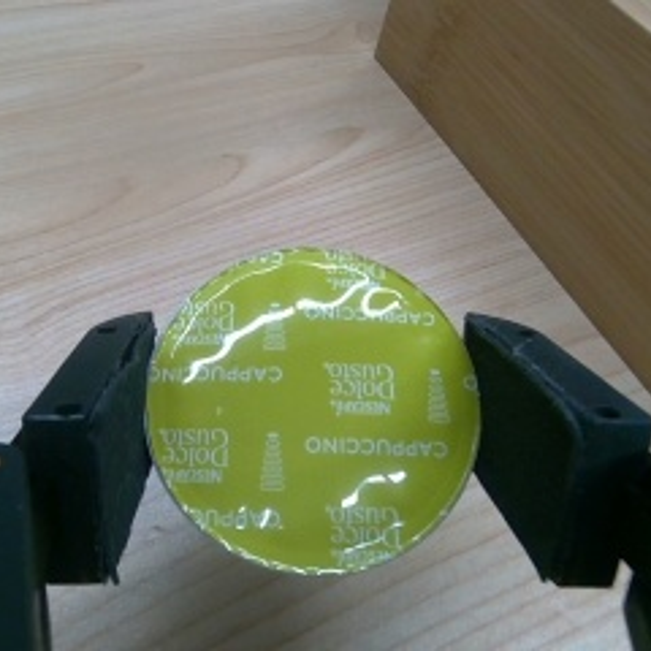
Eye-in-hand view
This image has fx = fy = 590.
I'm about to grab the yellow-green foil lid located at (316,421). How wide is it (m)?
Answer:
Roughly 0.046 metres.
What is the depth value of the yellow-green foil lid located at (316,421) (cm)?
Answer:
Roughly 7.9 centimetres.
